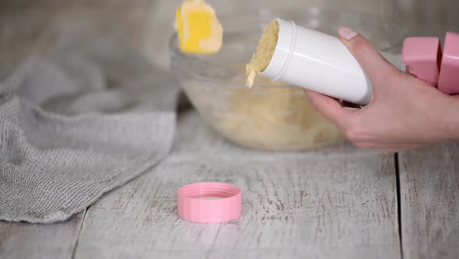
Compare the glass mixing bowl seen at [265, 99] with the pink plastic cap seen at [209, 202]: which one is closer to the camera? The pink plastic cap, it seems.
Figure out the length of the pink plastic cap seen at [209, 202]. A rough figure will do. around 6 cm
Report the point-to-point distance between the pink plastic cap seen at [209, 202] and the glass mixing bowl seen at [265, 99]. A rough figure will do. Around 19 cm, point to point.
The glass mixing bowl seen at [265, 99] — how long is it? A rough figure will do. Looks like 24 cm.
